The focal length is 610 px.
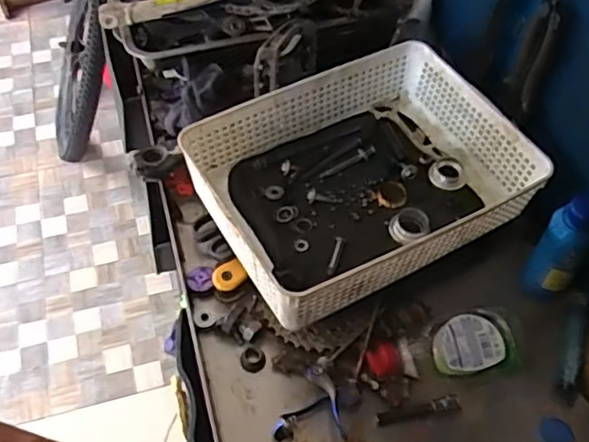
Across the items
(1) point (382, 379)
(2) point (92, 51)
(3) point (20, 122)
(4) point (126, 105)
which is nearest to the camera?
(1) point (382, 379)

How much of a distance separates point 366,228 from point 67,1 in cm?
200.2

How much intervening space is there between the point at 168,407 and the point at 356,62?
1.04 meters

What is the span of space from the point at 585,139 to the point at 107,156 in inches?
62.60

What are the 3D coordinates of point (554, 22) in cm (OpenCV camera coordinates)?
(25.7, -19.6, 60.2)

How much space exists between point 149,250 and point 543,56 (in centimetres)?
127.0

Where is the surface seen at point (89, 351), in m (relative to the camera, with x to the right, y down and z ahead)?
(-0.515, 0.327, 1.526)

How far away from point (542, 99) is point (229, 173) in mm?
354

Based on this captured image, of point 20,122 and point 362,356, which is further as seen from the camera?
point 20,122

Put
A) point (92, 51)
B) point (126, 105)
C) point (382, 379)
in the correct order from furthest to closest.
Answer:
1. point (92, 51)
2. point (126, 105)
3. point (382, 379)

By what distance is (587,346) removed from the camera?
616 mm

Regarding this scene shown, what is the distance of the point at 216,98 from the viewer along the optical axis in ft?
2.39

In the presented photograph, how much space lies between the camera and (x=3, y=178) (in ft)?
6.00

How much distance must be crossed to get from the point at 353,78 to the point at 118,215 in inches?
47.78

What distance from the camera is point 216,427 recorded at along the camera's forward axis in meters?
0.59

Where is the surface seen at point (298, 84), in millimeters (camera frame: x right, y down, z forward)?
(5, -156, 697)

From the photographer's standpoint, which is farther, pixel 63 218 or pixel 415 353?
pixel 63 218

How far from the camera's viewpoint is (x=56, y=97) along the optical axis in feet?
6.60

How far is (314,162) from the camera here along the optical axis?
2.361 ft

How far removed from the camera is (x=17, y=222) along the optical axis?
5.760 ft

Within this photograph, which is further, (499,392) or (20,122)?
(20,122)

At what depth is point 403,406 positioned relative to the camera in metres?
0.60

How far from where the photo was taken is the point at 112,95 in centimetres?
204.3
